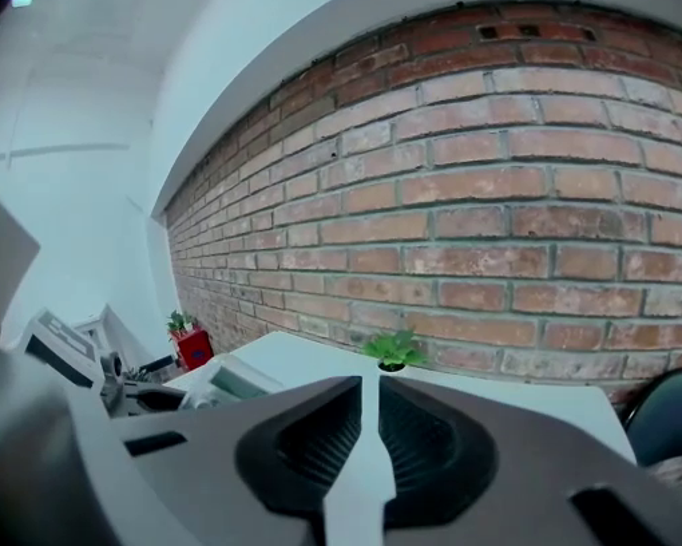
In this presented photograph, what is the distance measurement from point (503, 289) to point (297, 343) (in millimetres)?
488

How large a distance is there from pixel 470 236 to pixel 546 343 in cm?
21.6

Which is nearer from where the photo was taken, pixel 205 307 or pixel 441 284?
pixel 441 284

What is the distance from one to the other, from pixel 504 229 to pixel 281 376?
49.0cm

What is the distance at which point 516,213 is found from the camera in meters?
0.218

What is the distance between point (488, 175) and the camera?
0.761ft

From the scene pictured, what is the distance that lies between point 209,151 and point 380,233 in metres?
0.904

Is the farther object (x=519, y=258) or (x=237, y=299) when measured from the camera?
(x=237, y=299)

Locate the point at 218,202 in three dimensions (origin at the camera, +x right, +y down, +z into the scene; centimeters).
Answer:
(-49.4, -27.8, 74.4)

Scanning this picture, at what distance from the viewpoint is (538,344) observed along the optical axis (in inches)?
8.59

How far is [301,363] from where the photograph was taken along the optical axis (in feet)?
1.432

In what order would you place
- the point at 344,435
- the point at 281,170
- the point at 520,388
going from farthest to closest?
the point at 281,170
the point at 520,388
the point at 344,435

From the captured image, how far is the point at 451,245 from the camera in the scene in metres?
0.287

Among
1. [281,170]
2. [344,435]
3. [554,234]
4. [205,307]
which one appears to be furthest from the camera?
[205,307]

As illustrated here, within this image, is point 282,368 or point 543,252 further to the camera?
point 282,368

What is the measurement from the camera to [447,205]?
27.9cm

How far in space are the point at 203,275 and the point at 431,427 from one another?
1189mm

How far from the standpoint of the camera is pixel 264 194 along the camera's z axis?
548 millimetres

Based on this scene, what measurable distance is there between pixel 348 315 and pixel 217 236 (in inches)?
26.94

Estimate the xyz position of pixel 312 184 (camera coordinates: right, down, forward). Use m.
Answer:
(-0.067, -0.198, 0.435)

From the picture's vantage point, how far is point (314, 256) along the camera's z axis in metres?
0.466

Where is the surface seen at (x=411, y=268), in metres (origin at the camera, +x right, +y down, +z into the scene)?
(0.120, -0.008, 0.333)

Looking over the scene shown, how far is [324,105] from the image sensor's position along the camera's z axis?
379 millimetres
